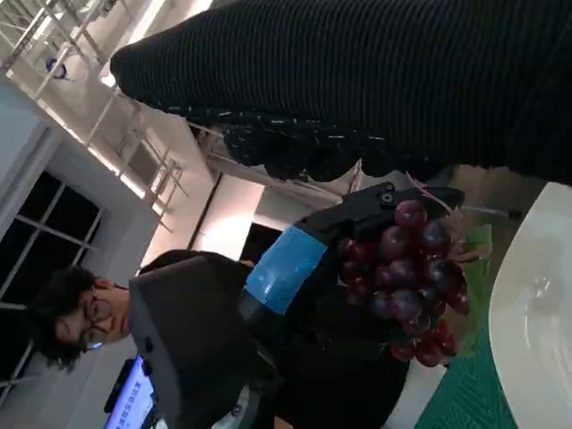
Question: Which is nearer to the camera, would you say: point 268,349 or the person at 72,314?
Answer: Point 268,349

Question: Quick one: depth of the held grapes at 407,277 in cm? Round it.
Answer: 17 centimetres

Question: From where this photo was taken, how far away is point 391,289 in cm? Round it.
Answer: 17 centimetres

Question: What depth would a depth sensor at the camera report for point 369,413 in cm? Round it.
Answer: 64 centimetres

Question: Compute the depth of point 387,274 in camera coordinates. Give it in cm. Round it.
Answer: 17 centimetres

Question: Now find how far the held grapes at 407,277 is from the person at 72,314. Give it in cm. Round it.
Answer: 83 centimetres

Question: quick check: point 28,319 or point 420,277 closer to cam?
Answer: Point 420,277

